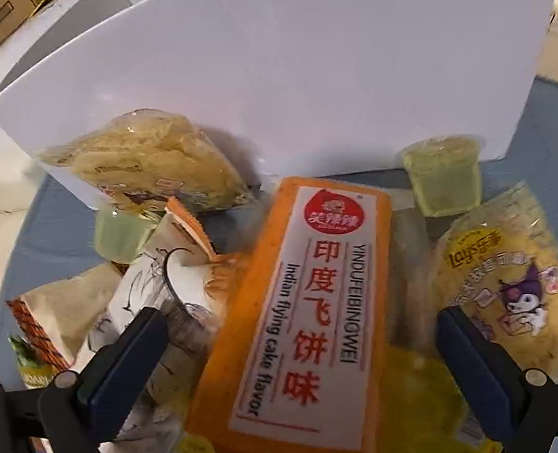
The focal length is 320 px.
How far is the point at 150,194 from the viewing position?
152 mm

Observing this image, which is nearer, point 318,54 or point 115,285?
point 318,54

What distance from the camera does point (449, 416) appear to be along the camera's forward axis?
0.086 metres

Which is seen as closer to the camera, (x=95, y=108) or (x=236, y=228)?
(x=95, y=108)

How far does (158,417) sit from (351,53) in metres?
0.157

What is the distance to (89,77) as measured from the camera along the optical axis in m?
0.109

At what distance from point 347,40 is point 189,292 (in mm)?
110

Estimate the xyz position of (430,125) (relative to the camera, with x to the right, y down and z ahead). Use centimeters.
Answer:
(7.0, -4.7, 13.3)

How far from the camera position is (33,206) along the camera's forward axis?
25.4 centimetres

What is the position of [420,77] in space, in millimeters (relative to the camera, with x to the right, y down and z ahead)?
(56, -60, 109)

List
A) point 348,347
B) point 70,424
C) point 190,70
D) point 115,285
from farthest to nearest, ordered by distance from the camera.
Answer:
point 115,285 > point 190,70 > point 348,347 > point 70,424

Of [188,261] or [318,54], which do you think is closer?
[318,54]

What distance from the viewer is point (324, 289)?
0.106 metres

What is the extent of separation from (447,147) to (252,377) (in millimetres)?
128

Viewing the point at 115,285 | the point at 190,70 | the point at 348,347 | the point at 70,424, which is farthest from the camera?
the point at 115,285

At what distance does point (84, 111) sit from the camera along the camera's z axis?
4.99 inches

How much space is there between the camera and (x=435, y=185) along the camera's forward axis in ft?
0.451

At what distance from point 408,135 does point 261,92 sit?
0.072 m

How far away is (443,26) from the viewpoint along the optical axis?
3.41 inches

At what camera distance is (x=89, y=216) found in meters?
0.216

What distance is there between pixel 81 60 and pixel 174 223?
0.086 meters

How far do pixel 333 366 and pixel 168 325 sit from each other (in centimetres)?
6.2

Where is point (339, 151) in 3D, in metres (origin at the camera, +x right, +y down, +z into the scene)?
(0.030, -0.037, 0.154)
